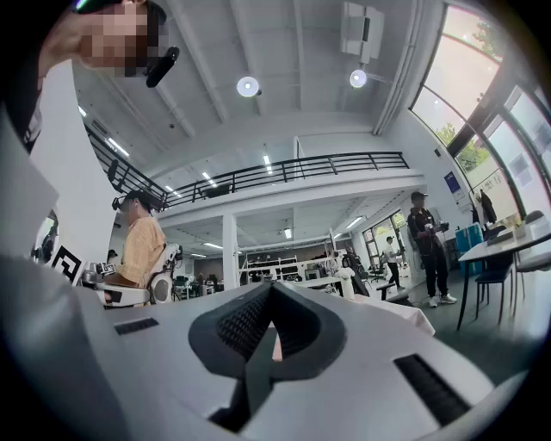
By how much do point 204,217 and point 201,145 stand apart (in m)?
3.170

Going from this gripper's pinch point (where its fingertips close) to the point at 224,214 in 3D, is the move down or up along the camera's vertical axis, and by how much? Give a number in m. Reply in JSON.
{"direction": "up", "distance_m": 0.140}

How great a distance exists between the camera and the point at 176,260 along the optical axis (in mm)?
722

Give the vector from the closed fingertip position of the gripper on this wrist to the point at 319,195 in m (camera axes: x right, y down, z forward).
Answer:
(0.969, -0.550, 2.513)

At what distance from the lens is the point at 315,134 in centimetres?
376.7

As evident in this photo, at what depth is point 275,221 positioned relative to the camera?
4.235 m

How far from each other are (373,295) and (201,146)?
7.545 meters

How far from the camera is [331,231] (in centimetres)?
243.4

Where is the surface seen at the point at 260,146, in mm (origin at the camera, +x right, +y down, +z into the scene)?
(-600, -3190, 5320)

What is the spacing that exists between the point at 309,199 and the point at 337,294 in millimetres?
2072

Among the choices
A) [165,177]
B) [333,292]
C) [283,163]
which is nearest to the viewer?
[333,292]

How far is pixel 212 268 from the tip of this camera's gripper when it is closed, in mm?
7406

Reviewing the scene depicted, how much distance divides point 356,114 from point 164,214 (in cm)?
743.4

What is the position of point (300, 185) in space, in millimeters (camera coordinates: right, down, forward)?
(549, -700, 2664)

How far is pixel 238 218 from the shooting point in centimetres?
371.0

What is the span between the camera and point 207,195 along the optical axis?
11.289 ft

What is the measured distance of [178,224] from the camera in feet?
9.755

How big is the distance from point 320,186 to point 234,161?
4805mm

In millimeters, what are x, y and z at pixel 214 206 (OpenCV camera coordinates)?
(-1404, -297, 2923)

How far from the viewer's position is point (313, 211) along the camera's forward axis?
3.804 metres

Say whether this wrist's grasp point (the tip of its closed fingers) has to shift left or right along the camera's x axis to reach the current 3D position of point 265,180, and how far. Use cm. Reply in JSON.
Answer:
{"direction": "left", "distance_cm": 21.9}

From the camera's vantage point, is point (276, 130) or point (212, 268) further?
point (212, 268)

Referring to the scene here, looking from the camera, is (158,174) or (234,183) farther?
(158,174)

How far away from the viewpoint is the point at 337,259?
220.3 cm

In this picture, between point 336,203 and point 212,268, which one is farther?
point 212,268

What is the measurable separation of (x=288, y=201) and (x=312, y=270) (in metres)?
1.745

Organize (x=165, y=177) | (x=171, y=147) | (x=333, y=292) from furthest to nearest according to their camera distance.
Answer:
1. (x=165, y=177)
2. (x=171, y=147)
3. (x=333, y=292)
